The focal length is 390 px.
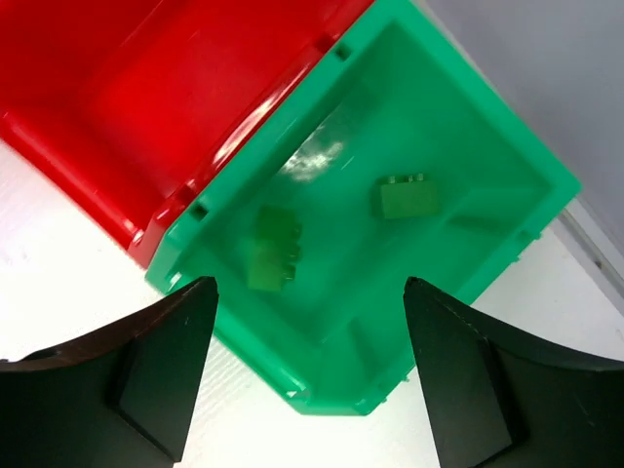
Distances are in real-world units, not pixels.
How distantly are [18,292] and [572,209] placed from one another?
1.207ft

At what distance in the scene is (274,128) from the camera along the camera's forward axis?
159mm

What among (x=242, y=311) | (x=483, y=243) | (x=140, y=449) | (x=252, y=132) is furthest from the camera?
(x=242, y=311)

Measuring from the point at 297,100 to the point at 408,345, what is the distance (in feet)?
0.388

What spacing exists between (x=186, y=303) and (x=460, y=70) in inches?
5.55

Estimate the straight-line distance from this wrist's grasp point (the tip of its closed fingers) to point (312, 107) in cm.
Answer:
7.3

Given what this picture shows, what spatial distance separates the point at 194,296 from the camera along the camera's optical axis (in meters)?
0.126

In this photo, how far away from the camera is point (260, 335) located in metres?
0.205

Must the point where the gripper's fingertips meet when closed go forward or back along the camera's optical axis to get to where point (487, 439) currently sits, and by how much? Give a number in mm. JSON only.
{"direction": "back", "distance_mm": 71}

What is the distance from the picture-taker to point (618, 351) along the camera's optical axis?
259 millimetres

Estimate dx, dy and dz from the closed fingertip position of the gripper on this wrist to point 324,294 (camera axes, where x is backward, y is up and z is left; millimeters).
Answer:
(-96, -19, -10)

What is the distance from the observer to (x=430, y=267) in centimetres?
20.9

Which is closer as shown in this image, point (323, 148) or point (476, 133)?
point (476, 133)

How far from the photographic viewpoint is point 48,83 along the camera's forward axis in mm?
202

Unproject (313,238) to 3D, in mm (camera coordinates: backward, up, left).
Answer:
(-241, -4, -3)

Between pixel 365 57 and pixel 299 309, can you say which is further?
pixel 299 309

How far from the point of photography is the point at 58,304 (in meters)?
0.244

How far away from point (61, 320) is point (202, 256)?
0.109 metres

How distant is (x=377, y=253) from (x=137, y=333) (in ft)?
0.572

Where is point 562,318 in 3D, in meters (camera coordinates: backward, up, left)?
(-0.256, -0.058, -0.171)

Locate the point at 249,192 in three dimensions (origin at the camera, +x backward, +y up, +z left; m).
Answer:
(-0.204, 0.021, 0.031)

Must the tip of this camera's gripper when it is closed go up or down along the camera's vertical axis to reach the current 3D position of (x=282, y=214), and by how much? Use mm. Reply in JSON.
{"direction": "up", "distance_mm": 31}

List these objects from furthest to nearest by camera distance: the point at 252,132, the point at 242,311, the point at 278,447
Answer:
the point at 278,447 → the point at 242,311 → the point at 252,132

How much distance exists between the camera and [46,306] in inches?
9.61

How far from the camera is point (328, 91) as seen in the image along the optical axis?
6.33 inches

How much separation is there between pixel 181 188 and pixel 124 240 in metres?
0.061

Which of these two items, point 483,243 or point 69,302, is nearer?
point 483,243
